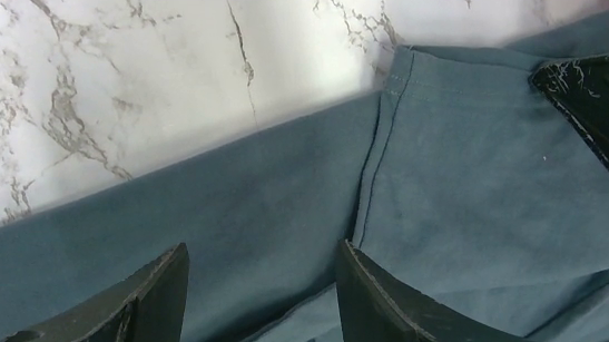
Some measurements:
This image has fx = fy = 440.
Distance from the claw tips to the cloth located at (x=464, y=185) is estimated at 12.9 centimeters.
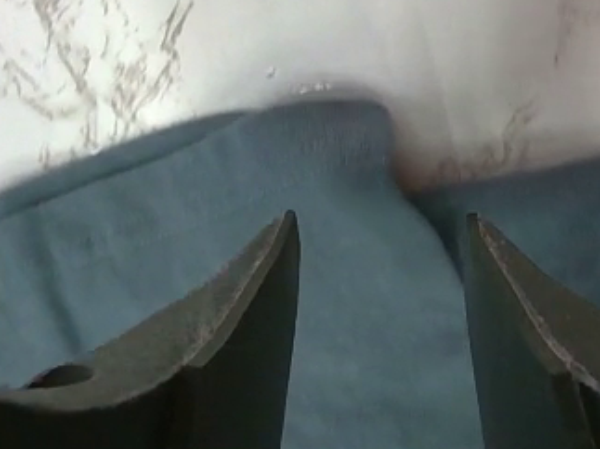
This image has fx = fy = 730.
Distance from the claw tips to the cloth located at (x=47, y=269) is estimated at 12.0 centimeters.
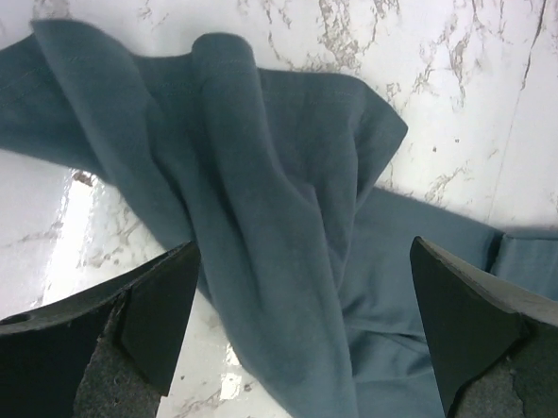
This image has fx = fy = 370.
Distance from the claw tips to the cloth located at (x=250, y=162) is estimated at 6.3 centimeters.
